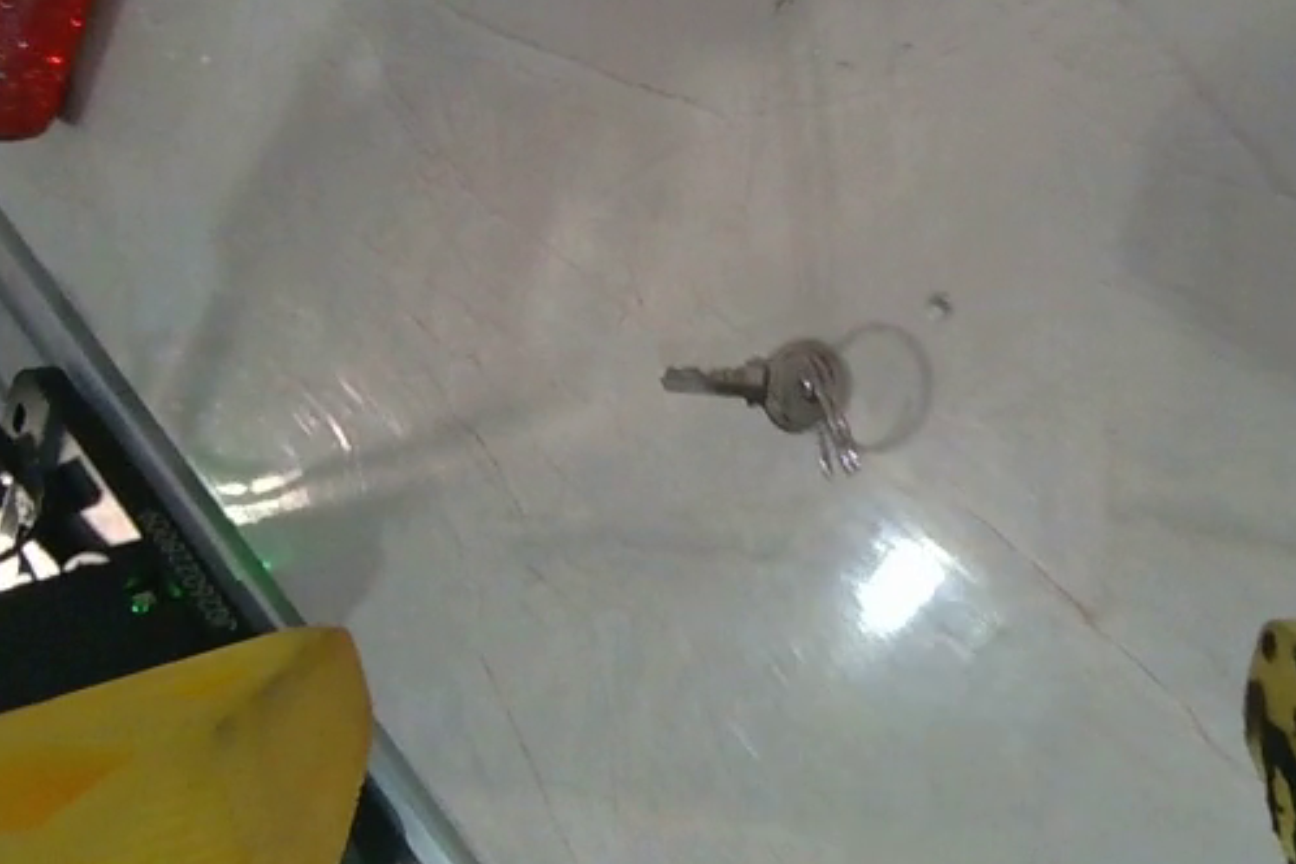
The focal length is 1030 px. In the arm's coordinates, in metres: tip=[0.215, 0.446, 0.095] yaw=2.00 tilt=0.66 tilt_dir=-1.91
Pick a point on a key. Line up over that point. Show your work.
Key: pixel (742, 381)
Where the gripper would land: (1051, 499)
Gap right in the image ≈ -0.057 m
Gap up in the image ≈ 0.016 m
Image right, in the arm's axes = (cos(yaw), sin(yaw)) = (cos(2.00), sin(2.00)) = (-0.416, 0.909)
Image up, in the arm's axes = (-sin(yaw), cos(yaw)) = (-0.909, -0.416)
Move = gap right × image right + gap up × image up = -0.057 × (-0.416, 0.909) + 0.016 × (-0.909, -0.416) = (0.009, -0.058) m
Target = tip + move = (0.215, 0.446) + (0.009, -0.058) = (0.224, 0.388) m
Length of the move = √(0.009² + (-0.058)²) = 0.059 m
Lined up to begin with (within 0.02 m)? 0.059 ≥ 0.02, so no
